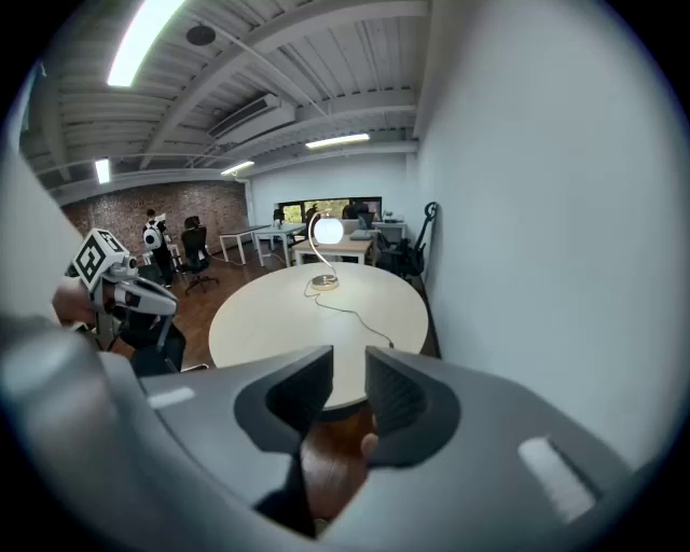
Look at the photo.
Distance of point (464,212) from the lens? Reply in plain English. Point (464,212) appears at a camera distance of 3.0 ft.
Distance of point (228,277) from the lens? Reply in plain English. Point (228,277) appears at a camera distance of 9.3 ft.
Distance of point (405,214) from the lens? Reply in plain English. Point (405,214) appears at a camera distance of 11.8 ft.
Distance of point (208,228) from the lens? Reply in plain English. Point (208,228) appears at a camera distance of 13.1 ft.
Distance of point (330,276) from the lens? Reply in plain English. Point (330,276) appears at a camera distance of 3.0 ft.
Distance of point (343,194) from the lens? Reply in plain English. Point (343,194) appears at a camera distance of 13.4 ft.
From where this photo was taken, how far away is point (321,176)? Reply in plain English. From where the picture was taken, point (321,176) is about 13.3 ft away.
